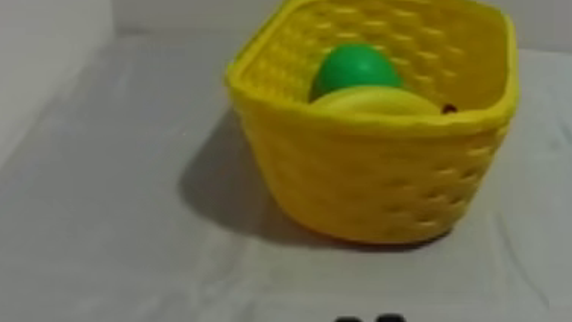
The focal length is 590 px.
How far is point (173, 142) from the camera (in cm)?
49.0
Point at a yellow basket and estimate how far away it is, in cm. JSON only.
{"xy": [370, 175], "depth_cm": 34.0}
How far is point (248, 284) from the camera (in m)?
0.361
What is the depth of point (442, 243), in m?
0.396
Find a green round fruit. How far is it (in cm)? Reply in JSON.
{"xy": [357, 66], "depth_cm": 47.7}
